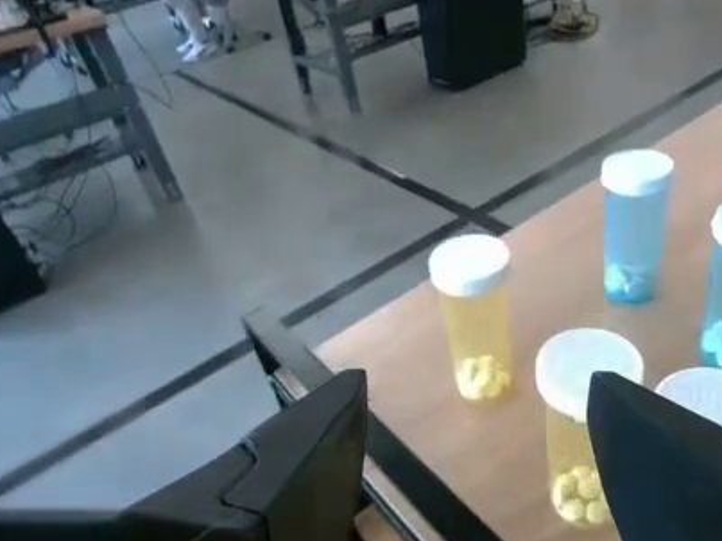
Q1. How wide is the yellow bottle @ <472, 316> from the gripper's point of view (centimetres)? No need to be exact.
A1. 2 centimetres

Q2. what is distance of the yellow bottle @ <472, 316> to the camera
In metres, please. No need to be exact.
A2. 0.20 metres

